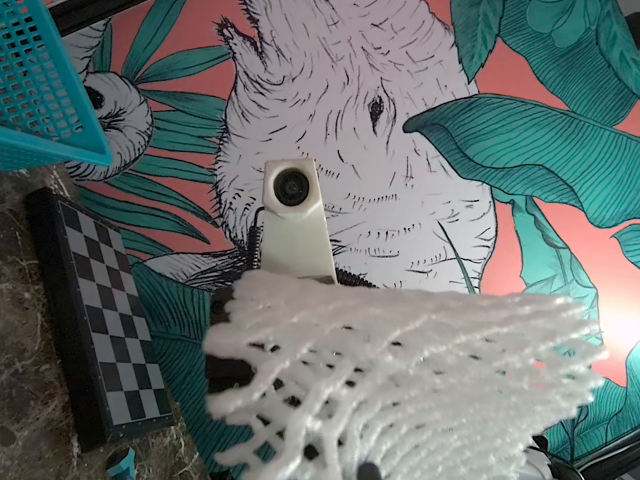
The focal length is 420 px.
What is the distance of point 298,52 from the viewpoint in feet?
2.356

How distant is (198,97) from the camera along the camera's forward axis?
0.720 m

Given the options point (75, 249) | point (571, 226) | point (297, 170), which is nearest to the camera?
point (297, 170)

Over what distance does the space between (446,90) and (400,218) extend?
0.717 feet

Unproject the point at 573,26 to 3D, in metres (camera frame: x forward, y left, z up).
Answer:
(0.704, -0.440, 0.344)

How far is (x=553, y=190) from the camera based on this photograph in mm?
708

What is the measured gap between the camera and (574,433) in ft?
2.397

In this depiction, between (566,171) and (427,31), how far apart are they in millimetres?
328

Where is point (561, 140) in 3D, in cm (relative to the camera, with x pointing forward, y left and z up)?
(70.6, -41.8, 16.1)

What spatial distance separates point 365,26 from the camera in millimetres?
716

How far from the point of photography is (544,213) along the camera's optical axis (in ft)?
2.329

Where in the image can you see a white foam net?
[412,375]

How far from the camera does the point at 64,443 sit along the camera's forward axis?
1.380ft

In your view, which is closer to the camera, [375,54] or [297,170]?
[297,170]

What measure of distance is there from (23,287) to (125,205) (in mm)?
280

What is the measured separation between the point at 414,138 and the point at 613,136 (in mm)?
350

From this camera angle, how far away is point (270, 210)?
233 millimetres

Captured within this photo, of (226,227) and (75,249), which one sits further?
(226,227)
